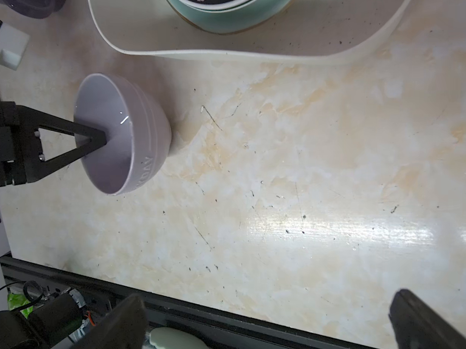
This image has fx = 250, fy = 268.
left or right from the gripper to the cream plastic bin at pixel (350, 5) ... Right
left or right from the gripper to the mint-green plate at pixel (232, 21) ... Left
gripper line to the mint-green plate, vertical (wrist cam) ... Up: 0.090 m
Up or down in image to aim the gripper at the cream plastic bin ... Up
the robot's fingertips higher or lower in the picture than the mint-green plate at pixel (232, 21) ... Lower
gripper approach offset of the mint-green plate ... 0.183 m
